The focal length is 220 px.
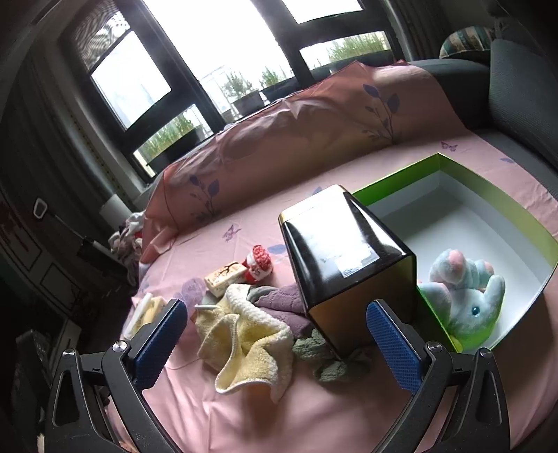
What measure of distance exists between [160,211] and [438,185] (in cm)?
80.0

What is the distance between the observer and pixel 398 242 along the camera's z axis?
0.469 feet

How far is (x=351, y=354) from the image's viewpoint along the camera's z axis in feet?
0.649

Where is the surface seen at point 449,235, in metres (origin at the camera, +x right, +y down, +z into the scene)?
(0.252, -0.005, 0.242)

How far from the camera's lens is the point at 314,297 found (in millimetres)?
145

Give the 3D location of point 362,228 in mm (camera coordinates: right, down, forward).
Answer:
(72, -9, 172)

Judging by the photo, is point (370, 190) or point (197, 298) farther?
point (197, 298)

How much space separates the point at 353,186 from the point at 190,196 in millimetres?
499

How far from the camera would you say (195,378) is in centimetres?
27.5

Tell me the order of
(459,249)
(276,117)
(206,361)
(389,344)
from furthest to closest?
1. (276,117)
2. (206,361)
3. (459,249)
4. (389,344)

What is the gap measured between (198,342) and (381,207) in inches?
15.23

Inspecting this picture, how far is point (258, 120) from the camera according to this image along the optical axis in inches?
22.43

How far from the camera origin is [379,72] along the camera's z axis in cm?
43.3

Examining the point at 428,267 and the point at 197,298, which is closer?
the point at 428,267

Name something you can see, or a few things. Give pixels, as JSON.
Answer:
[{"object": "green box", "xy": [499, 195]}]

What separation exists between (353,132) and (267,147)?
0.238 metres

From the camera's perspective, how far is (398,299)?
16.0 centimetres

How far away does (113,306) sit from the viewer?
1.484 meters
